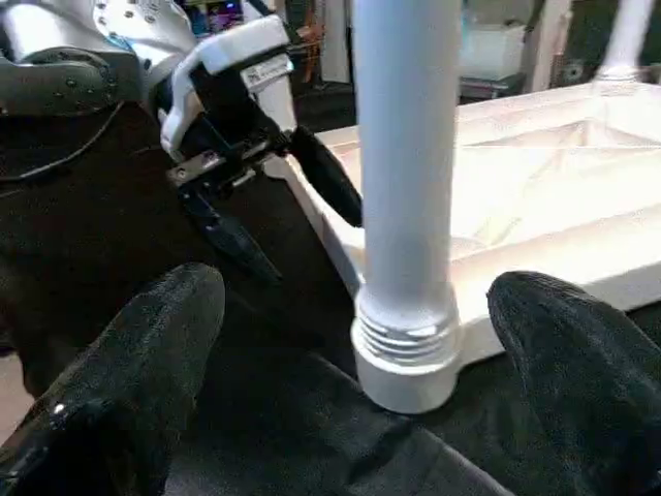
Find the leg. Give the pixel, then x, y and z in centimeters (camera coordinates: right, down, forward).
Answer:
(404, 155), at (2.9, -3.8, 16.1)

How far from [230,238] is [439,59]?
0.158 m

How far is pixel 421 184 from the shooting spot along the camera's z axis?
16.6 centimetres

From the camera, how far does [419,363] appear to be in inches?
7.80

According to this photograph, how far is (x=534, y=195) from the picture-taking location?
1.308ft

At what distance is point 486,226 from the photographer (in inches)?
14.15

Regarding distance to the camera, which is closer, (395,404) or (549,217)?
(395,404)

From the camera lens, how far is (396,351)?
0.652 ft

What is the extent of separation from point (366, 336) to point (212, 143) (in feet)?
0.517

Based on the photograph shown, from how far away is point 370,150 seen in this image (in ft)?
0.549

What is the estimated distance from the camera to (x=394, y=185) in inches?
6.60

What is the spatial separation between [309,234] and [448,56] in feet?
0.832

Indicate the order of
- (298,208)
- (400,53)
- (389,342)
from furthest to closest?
(298,208) > (389,342) > (400,53)

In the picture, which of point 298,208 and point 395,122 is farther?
point 298,208

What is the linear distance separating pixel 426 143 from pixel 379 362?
0.359 ft

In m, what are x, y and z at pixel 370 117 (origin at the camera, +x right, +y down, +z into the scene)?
(0.016, -0.053, 0.160)

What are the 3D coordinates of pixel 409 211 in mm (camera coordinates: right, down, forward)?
(33, -17, 172)

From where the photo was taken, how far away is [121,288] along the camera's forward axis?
0.351 meters
